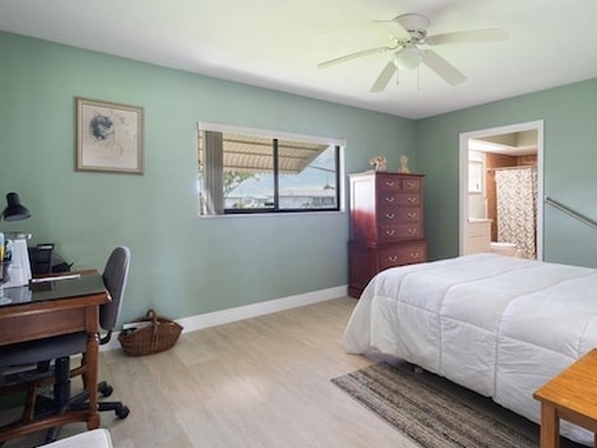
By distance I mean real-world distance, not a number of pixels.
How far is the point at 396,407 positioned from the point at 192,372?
1.43 meters

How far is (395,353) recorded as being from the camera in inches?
95.2

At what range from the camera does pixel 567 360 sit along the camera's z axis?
1.49 meters

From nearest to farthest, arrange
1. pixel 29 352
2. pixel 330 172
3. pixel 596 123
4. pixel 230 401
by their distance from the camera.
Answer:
pixel 29 352 < pixel 230 401 < pixel 596 123 < pixel 330 172

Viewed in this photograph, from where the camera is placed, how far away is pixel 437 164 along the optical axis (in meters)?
4.72

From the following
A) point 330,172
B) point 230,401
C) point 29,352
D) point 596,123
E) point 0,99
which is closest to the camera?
point 29,352

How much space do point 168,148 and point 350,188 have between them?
2.15 m

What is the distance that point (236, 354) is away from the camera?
2.88m

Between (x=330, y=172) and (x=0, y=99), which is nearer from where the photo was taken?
(x=0, y=99)

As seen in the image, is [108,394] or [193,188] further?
[193,188]

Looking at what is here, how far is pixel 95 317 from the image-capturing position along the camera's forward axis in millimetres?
1869

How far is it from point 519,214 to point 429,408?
5.24 metres

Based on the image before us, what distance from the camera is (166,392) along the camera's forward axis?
238cm

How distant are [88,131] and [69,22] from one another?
0.78 m

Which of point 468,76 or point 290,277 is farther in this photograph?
point 290,277

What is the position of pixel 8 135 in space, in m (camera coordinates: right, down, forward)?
(-2.02, -0.64, 2.69)

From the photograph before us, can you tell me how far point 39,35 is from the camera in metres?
2.67

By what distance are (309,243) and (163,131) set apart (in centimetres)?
192

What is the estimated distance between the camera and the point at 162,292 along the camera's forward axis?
3.28 m

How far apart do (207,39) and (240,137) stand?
1174 mm

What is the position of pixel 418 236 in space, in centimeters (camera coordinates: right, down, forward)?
(159, 15, 445)

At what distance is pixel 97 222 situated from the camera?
3.01 m

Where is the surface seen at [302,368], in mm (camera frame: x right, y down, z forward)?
(50, 1032, 2585)
